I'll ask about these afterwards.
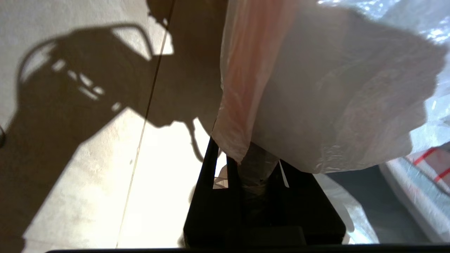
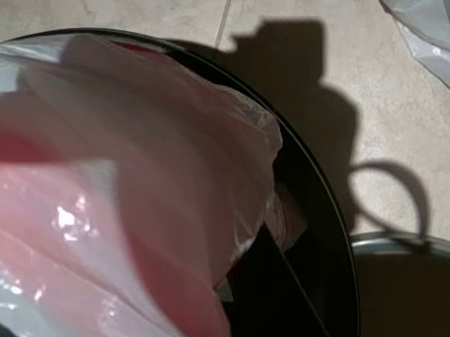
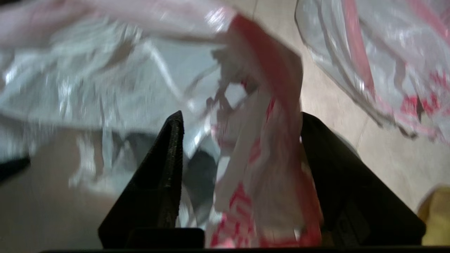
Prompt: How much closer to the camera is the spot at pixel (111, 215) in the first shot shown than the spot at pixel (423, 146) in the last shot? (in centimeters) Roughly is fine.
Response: 9 cm.

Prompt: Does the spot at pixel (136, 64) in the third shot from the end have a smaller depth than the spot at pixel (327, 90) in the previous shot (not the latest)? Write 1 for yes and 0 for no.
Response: 1

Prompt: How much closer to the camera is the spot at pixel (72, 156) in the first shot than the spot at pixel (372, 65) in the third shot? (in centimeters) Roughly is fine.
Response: 6 cm.

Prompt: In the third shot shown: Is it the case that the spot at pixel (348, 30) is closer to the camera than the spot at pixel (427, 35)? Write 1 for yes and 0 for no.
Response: 0

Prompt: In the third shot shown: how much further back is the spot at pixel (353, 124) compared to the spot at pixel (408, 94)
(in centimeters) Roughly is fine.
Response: 13 cm.

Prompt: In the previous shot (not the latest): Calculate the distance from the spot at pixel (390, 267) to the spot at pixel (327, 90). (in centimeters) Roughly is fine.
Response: 15 cm.

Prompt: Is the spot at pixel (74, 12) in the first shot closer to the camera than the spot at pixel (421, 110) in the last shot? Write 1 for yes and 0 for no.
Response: 1

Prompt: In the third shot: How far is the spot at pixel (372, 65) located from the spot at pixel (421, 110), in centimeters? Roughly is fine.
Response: 11 cm.

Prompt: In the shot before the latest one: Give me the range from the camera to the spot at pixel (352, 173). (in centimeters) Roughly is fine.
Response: 52 cm.

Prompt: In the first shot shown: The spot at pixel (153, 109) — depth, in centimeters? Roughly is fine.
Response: 34 cm.

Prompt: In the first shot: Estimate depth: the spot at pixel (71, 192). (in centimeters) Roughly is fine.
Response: 37 cm.

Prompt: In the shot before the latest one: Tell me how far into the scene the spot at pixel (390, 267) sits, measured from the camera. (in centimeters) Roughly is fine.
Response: 52 cm.

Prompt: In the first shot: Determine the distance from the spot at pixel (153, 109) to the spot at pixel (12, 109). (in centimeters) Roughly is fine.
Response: 20 cm.

